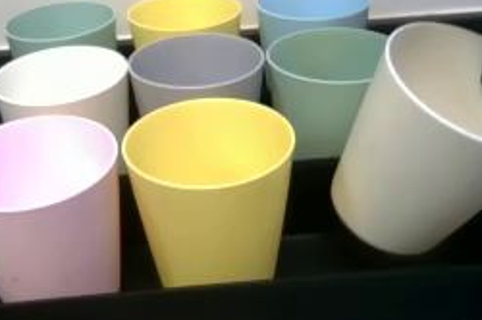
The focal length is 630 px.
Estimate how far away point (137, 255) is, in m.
0.326
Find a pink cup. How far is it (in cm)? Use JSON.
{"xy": [31, 174], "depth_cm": 30.1}
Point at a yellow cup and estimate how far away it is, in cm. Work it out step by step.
Location: (211, 145)
Edge pixels: (204, 98), (220, 283)
Apparent size = sqrt((220 - 204)**2 + (283 - 98)**2) = 186 px
Physical size ~ 8.7 cm
Depth = focal length * physical size / apparent size = 630 * 8.7 / 186 = 29.5 cm
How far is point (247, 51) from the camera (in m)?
0.363
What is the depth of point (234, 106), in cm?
29.4
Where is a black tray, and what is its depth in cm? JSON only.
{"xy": [348, 290], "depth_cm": 26.7}
